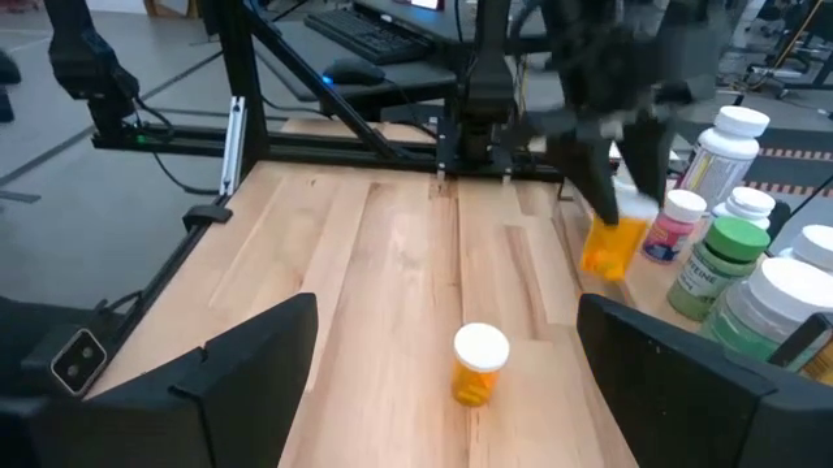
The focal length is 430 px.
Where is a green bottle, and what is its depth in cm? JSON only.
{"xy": [721, 261], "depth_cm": 37.6}
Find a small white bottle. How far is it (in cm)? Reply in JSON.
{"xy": [747, 206], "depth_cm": 42.4}
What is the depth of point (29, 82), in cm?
308.5
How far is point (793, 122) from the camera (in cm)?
320.9
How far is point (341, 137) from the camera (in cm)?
74.8
